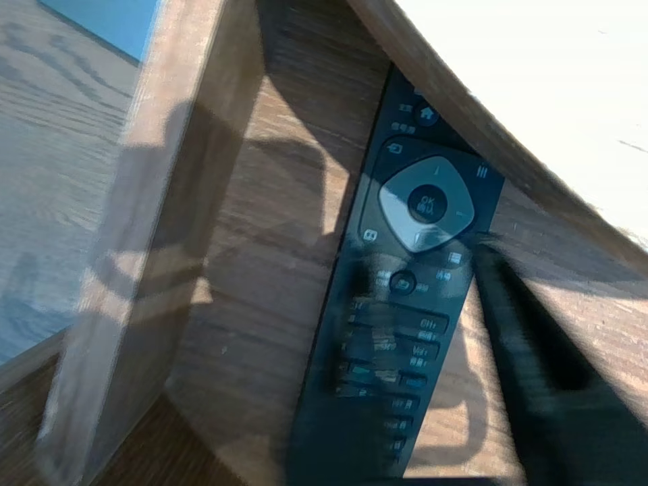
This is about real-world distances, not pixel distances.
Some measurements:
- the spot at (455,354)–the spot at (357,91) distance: 11.4 centimetres
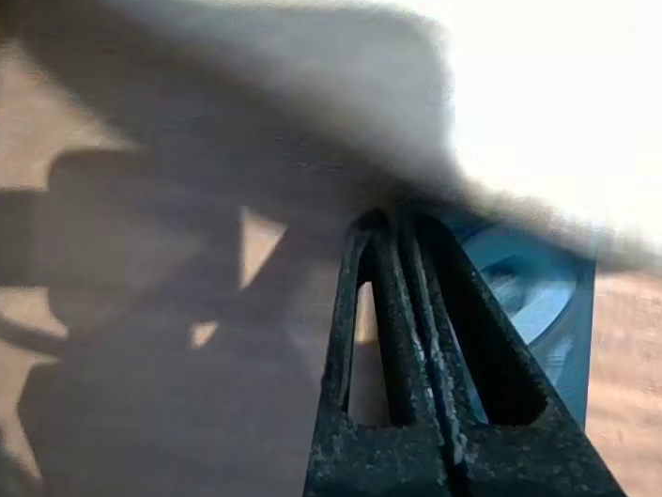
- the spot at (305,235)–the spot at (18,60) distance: 8.7 centimetres
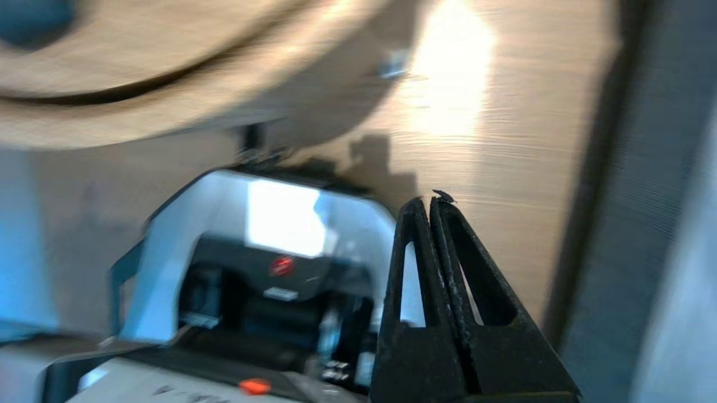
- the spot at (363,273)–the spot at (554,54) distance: 49.6 centimetres
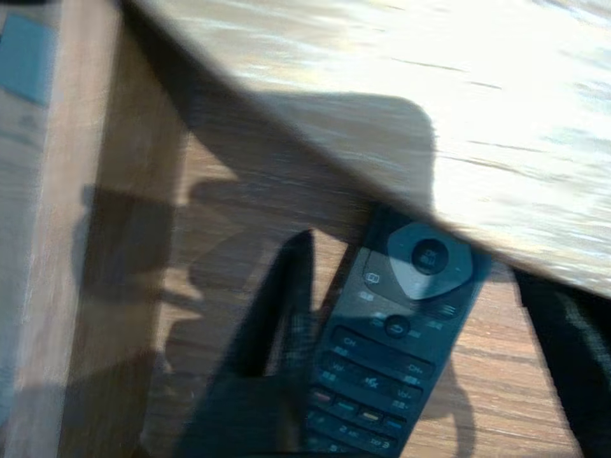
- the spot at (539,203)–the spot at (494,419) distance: 15.1 centimetres
